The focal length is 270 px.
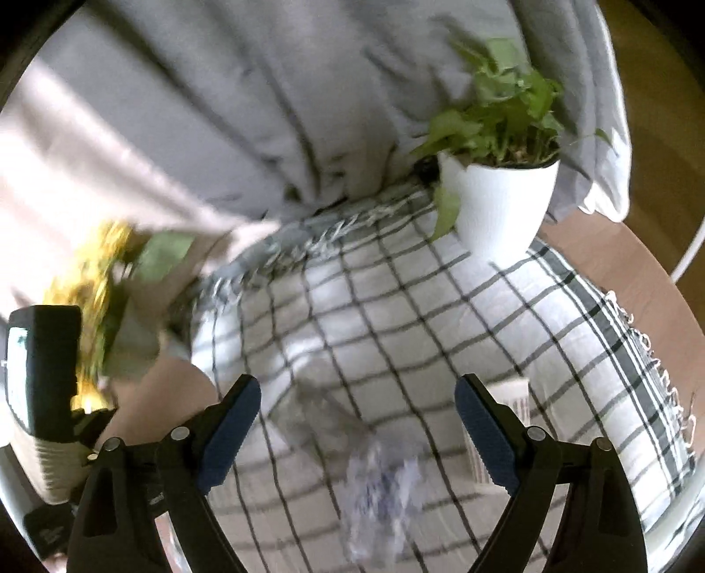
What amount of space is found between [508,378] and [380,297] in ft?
0.611

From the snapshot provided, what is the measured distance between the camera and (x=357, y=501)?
0.173 meters

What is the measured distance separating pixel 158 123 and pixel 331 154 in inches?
9.03

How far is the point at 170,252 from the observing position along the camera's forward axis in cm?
29.2

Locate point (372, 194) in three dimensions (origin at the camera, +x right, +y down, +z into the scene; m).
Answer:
(0.025, -0.170, 0.400)

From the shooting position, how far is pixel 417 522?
0.643 ft

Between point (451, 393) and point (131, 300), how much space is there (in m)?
0.413

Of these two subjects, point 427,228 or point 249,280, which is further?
point 249,280

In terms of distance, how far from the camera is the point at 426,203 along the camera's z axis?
0.401 m

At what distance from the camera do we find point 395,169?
0.381 m

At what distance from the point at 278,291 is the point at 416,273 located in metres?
0.207

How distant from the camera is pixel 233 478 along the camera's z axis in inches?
10.51

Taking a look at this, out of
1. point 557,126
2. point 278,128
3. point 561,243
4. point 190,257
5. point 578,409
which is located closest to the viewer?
point 557,126

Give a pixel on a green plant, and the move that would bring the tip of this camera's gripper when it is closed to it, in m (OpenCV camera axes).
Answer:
(498, 203), offset (0.141, -0.136, 0.101)

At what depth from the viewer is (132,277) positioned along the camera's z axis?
0.269 metres

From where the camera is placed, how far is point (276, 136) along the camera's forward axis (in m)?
0.290

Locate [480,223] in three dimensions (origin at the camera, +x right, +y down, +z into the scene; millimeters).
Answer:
(140, -89, 274)

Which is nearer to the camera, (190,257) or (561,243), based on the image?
(561,243)
